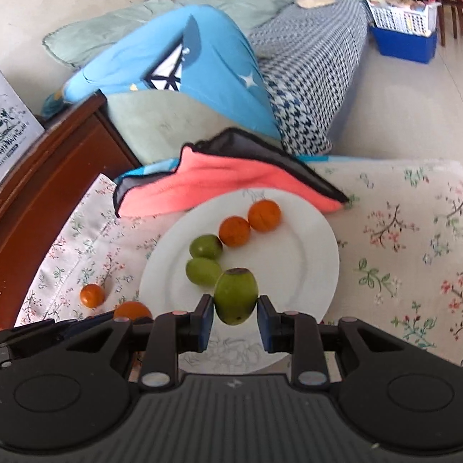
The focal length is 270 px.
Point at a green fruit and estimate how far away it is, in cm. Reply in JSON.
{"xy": [236, 292], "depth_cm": 13.6}
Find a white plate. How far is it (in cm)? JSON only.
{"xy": [293, 260], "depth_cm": 23.7}
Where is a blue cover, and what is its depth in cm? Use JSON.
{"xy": [210, 46], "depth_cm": 26.0}
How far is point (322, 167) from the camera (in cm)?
30.4
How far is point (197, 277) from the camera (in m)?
0.243
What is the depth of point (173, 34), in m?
0.257
